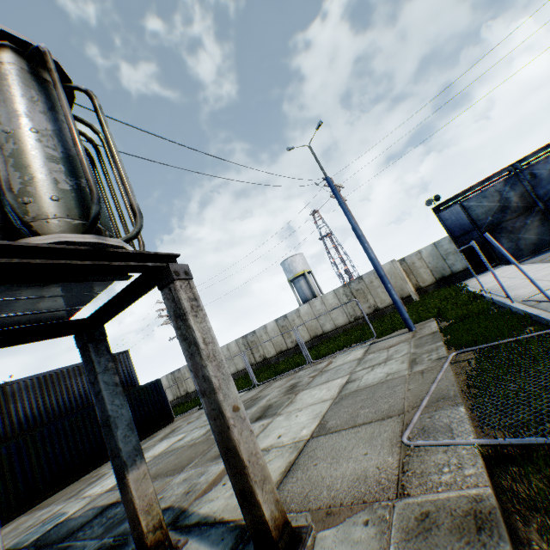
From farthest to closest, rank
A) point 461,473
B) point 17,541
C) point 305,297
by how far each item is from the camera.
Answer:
1. point 305,297
2. point 17,541
3. point 461,473

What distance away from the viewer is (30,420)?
14766 millimetres

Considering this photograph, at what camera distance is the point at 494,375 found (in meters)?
4.57

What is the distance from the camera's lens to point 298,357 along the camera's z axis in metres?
19.0

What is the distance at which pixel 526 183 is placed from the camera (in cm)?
1930

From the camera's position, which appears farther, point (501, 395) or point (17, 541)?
point (17, 541)

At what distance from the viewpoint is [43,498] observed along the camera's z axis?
1205 centimetres

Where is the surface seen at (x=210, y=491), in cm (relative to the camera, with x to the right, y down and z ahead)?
(-124, 413, 524)

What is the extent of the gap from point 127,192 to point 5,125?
1231mm

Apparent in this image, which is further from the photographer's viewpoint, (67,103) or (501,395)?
(501,395)

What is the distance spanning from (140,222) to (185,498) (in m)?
5.51

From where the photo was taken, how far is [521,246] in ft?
63.8

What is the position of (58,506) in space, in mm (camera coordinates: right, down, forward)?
(-7657, 8205, 9742)

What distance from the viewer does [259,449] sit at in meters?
3.21

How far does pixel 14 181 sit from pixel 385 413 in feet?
20.4

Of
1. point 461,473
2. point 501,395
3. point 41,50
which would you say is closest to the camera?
point 461,473

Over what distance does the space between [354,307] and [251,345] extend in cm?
1042

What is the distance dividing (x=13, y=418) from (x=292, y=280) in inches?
1345

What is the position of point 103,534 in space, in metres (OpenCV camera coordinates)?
(-3.47, 5.26, 5.57)

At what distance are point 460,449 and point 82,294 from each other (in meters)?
5.10

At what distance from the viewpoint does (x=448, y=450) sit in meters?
3.32

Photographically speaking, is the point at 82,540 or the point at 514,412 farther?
the point at 82,540

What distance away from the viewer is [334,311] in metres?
22.3
